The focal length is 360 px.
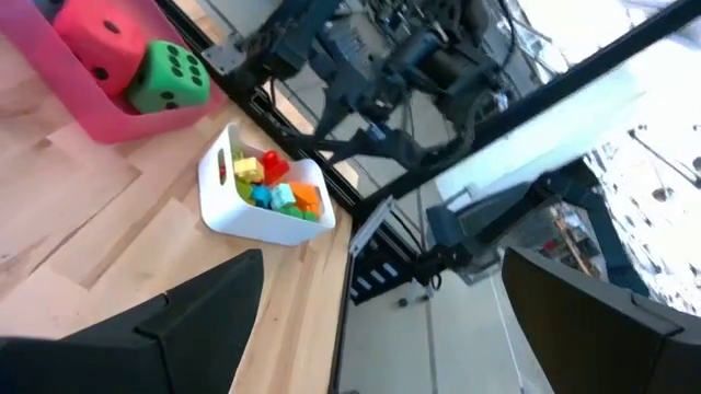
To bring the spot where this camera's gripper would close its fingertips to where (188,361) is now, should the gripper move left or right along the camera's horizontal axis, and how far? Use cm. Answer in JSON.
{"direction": "left", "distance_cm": 4.2}

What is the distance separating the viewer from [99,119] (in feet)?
1.281

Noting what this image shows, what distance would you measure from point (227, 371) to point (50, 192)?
376 millimetres

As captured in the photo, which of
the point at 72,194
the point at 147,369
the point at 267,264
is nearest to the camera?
the point at 147,369

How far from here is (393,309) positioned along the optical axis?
2387 millimetres

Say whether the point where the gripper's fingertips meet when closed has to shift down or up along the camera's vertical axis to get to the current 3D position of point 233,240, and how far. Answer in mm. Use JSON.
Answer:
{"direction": "down", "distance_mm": 37}

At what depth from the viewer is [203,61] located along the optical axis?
627mm

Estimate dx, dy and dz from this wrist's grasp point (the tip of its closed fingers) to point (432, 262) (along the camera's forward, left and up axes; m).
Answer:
(0.767, -0.184, -0.134)

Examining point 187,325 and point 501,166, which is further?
point 501,166

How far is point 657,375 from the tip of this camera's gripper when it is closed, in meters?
0.066

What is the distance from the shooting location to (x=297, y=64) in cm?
62.4

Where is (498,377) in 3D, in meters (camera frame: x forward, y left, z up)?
(3.162, -1.306, -1.589)

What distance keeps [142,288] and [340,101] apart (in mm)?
311

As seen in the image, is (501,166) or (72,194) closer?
(72,194)

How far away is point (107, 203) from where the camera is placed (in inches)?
15.08

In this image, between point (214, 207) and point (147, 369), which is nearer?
point (147, 369)

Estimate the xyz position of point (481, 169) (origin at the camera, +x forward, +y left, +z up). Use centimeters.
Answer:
(393.7, -142.0, 34.7)

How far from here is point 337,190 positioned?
2.524 feet

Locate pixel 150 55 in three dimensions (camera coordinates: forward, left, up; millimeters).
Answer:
(440, 254, 182)

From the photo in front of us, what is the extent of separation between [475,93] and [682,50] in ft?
14.580

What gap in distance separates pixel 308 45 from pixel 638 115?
13.055ft

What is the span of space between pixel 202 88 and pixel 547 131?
396.0 centimetres

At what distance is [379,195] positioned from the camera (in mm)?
773

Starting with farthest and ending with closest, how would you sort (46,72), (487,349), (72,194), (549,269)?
1. (487,349)
2. (46,72)
3. (72,194)
4. (549,269)

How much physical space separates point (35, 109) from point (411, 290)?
2610 millimetres

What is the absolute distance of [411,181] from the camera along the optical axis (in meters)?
0.739

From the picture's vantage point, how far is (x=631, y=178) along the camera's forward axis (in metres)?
4.003
